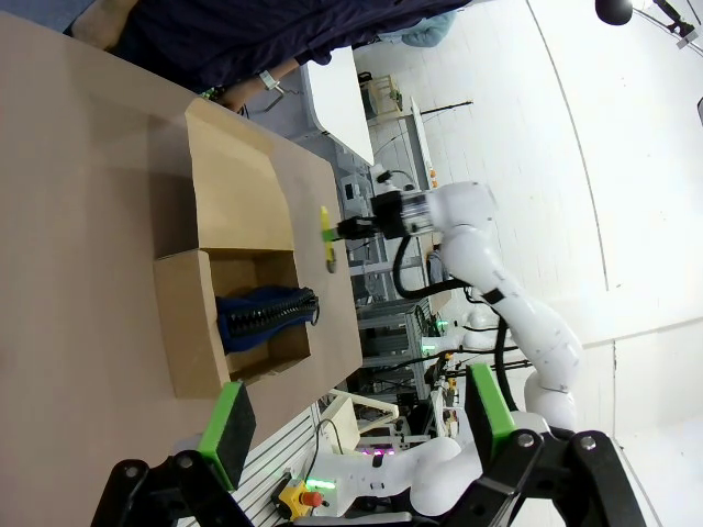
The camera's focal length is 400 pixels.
point 555,121 range from camera	12 ft
viewer distance to point 659,116	10 ft
excess range of point 394,397 relative to point 290,357	6 ft
camera range to point 548,256	12 ft
further back: point 254,82 or point 205,205	point 254,82
point-to-point distance point 394,397–point 548,256	8 ft
